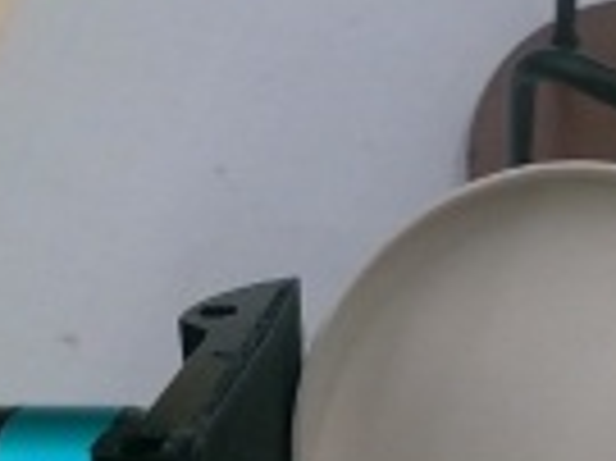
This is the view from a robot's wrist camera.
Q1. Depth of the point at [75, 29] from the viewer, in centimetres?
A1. 35.9

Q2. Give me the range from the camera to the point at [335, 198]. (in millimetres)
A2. 320

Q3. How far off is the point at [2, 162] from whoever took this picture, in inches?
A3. 13.7

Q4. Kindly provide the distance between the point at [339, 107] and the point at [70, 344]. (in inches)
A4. 4.4

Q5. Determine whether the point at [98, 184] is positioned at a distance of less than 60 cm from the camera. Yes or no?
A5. Yes

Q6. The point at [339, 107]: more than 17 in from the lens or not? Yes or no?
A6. No

